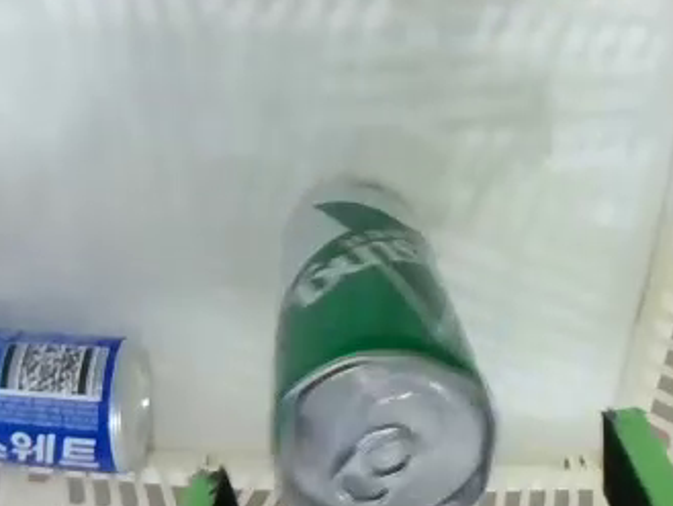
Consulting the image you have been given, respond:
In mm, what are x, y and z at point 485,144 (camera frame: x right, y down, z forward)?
(55, -40, 266)

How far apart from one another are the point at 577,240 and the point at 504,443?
0.325 feet

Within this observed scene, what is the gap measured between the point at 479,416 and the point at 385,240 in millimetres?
61

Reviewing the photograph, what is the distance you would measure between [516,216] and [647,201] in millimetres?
55

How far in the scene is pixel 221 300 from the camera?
287 millimetres

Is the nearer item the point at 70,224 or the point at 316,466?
the point at 316,466

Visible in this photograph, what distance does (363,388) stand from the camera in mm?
154

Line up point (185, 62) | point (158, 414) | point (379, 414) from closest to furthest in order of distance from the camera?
point (379, 414) < point (185, 62) < point (158, 414)

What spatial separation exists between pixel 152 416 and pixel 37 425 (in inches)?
2.45

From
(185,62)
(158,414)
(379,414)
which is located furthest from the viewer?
(158,414)

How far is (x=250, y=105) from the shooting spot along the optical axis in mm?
260

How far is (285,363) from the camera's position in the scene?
165mm

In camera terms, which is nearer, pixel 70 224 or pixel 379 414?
pixel 379 414

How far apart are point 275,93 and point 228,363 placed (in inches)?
4.38

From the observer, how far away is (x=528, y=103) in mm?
261

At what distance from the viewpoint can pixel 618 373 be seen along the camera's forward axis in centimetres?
30.5

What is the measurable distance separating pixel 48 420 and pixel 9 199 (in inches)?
3.38

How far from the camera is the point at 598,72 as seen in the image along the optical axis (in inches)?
10.10

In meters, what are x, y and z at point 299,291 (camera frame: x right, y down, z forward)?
(-0.010, 0.010, 0.193)

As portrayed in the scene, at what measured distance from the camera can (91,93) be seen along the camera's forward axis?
0.26 m

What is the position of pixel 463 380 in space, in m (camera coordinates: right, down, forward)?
(0.027, 0.027, 0.156)

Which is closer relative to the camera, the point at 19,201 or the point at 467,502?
the point at 467,502

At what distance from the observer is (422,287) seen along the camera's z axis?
0.18m
